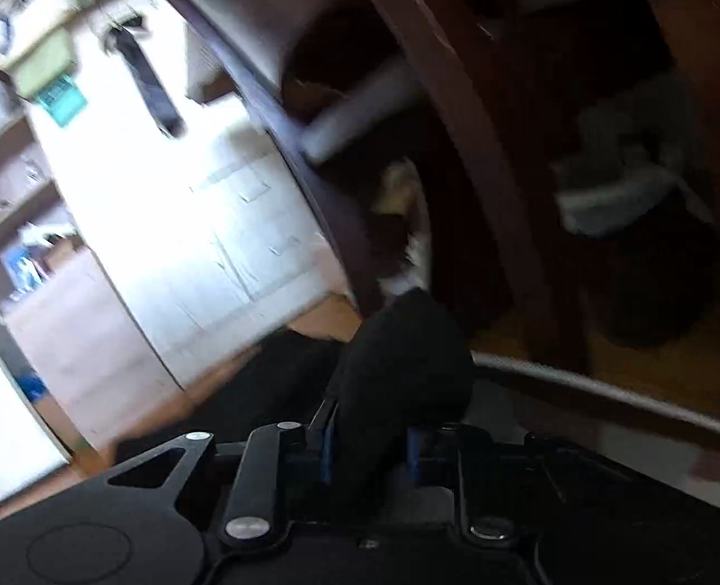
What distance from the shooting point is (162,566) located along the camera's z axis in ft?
0.142

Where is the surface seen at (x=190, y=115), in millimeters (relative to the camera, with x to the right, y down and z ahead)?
(-539, -572, 1167)

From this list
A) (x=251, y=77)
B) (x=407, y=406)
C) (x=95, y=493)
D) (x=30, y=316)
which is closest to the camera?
(x=95, y=493)

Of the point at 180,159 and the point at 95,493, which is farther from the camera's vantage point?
the point at 180,159

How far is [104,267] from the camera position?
3.846 ft

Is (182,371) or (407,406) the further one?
(182,371)

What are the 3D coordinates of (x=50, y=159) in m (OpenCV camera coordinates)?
(-1.000, -0.448, 1.022)

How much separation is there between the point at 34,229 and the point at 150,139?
590 mm

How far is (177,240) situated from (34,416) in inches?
35.24

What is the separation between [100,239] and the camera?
1.149m

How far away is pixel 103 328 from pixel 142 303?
0.540 ft

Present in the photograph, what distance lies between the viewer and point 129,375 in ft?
4.035

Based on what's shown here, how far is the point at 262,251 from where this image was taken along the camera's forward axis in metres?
1.347

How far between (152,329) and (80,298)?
27.7cm

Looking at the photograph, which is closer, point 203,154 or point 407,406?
point 407,406

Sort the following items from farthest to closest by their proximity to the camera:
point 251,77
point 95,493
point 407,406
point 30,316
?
point 30,316 > point 251,77 > point 407,406 > point 95,493

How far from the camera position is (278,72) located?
0.375 metres

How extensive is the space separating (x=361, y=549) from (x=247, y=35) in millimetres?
465

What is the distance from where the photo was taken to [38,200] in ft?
3.651

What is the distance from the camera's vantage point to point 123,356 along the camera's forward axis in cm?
121.8

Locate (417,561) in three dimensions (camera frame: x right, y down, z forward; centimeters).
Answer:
(0.8, 3.8, 5.0)

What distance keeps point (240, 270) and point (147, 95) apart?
661 millimetres

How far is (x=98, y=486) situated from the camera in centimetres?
5.9
